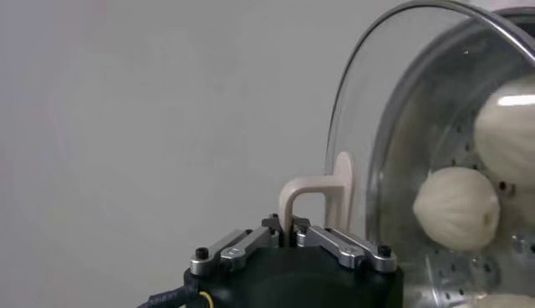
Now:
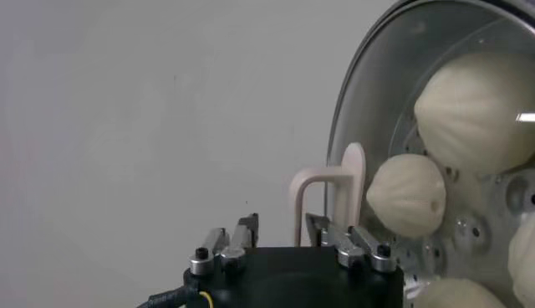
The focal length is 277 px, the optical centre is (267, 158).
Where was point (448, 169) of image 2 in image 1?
[502, 184]
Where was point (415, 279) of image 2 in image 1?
[461, 293]
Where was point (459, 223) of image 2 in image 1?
[515, 238]
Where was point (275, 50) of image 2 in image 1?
[315, 59]
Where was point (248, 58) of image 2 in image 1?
[288, 66]
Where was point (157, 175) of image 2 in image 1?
[195, 175]
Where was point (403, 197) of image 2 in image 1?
[454, 210]
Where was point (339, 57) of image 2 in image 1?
[378, 67]
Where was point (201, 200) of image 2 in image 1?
[235, 201]
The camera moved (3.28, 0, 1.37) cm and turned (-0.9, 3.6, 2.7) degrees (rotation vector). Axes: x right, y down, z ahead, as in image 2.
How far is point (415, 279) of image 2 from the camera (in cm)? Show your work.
In image 1: (461, 293)
Lens distortion: small
Without the rotation = (461, 293) rotated by (0.9, -3.6, -2.7) degrees = (441, 274)
Parallax in x = 441 − 415 = 26 px
Pixels from centre = 441 − 267 = 174 px
Depth = (focal length × move right − pixels from centre × move ahead) / parallax = (277 × 3.28 − 174 × 1.37) / 26 = (908.56 − 238.38) / 26 = 670.18 / 26 = 25.8 cm
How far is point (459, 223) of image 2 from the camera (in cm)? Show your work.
In image 1: (515, 238)
Lens distortion: small
Without the rotation = (515, 238) rotated by (0.9, -3.6, -2.7) degrees = (488, 219)
Parallax in x = 488 − 459 = 29 px
Pixels from centre = 488 − 267 = 221 px
Depth = (focal length × move right − pixels from centre × move ahead) / parallax = (277 × 3.28 − 221 × 1.37) / 29 = (908.56 − 302.77) / 29 = 605.79 / 29 = 20.9 cm
